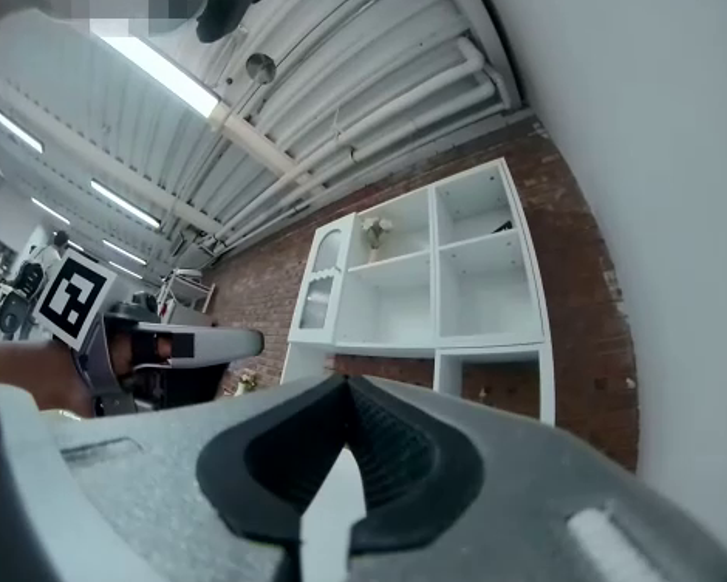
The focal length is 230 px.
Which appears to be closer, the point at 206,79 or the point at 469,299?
the point at 469,299

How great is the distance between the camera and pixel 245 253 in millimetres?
2943

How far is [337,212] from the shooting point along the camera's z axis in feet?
5.99

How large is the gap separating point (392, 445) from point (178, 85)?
6.399 feet

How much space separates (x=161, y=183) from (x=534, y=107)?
400.7 cm

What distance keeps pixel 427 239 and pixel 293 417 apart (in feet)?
3.59

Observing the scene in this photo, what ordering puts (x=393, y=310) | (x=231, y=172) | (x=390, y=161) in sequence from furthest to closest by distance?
(x=231, y=172)
(x=390, y=161)
(x=393, y=310)

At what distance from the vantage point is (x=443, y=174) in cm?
126.2

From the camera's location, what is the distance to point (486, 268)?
0.82 metres

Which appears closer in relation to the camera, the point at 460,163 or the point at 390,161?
the point at 460,163

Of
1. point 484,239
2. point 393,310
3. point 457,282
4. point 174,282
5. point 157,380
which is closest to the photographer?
point 157,380

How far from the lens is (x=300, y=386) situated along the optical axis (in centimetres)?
10.1

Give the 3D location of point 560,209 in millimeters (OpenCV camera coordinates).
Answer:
(839, -310, 786)

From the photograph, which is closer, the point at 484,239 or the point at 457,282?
the point at 484,239

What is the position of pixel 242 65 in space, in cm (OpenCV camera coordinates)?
(-85.1, -156.3, 105.6)

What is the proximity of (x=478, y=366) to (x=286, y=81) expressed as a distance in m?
2.05

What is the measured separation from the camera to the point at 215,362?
0.18m

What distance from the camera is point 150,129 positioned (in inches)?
58.78

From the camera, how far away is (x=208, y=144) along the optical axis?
68.43 inches

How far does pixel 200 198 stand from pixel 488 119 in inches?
132.90

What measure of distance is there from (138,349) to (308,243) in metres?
1.89

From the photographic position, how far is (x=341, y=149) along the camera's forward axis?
146.3cm

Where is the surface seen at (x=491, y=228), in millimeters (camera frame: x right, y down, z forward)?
(539, -249, 892)
